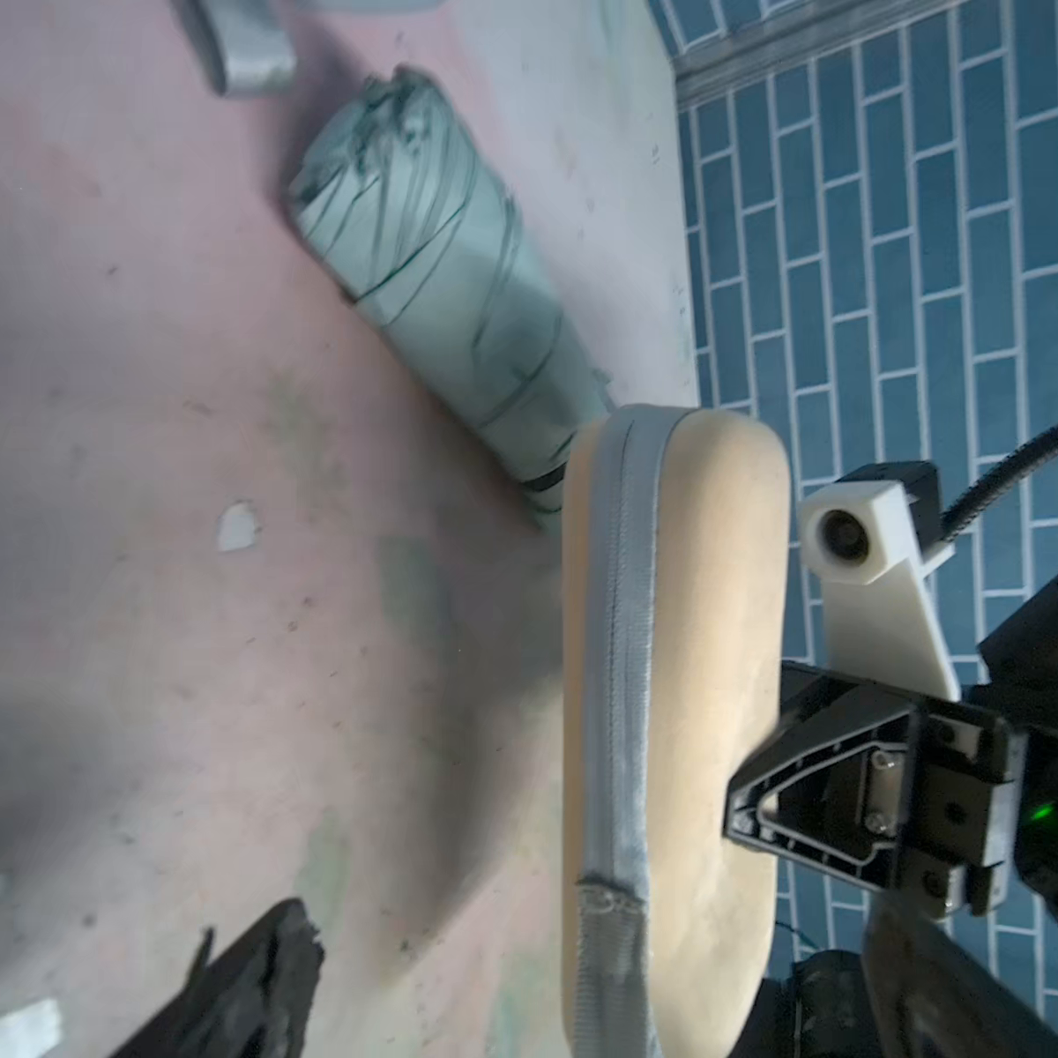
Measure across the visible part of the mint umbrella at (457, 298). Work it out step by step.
True span ≈ 5.3 cm
Edges: (390, 349), (530, 244)
Span in the image = √((530 - 390)² + (349 - 244)²) = 175 px
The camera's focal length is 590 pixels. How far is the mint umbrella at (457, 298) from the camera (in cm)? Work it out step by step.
Depth = focal length · true span / span in the image = 590 · 5.3 / 175 = 17.9 cm
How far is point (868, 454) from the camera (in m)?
0.626
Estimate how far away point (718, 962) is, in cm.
16.8
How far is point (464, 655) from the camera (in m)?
0.213
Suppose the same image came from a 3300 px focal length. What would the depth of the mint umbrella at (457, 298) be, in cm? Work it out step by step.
Depth = focal length · true span / span in the image = 3300 · 5.3 / 175 = 99.9 cm
